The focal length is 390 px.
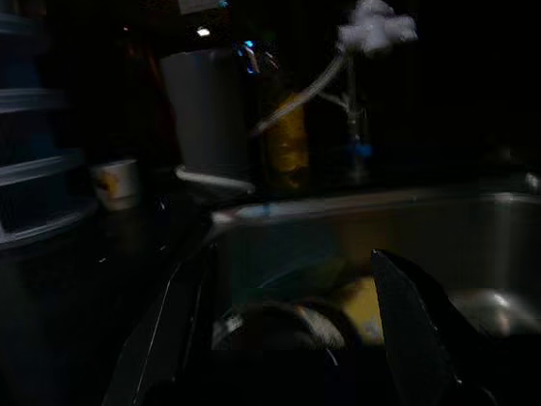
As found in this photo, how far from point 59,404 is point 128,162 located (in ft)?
1.685

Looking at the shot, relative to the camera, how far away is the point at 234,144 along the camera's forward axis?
63.1 cm

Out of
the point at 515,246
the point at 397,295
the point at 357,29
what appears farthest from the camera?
the point at 515,246

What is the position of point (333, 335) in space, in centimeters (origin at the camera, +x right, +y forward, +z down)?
(6.9, 43.1, 14.6)

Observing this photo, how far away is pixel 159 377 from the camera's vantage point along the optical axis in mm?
65

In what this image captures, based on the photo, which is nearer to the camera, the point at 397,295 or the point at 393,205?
the point at 397,295

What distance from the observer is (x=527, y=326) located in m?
0.563

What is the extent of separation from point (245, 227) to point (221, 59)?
26.2 cm

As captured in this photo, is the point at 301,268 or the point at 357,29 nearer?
the point at 357,29

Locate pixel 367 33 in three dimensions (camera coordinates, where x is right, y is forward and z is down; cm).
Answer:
(11.2, 45.5, -19.7)

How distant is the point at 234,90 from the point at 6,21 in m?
0.339

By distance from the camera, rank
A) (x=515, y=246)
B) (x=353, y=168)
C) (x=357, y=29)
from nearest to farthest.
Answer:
(x=357, y=29)
(x=515, y=246)
(x=353, y=168)

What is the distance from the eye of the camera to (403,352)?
0.088m

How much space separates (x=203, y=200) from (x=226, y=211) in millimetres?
45

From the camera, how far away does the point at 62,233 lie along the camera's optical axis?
2.018ft

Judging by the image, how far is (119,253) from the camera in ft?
1.616

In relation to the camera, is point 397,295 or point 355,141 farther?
point 355,141

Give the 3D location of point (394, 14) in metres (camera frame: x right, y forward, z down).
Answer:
(0.147, 0.465, -0.224)

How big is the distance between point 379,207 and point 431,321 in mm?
565

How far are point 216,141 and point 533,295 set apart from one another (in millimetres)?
522

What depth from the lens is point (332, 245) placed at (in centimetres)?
63.6

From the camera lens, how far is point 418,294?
0.085 metres

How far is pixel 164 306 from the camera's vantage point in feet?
0.261
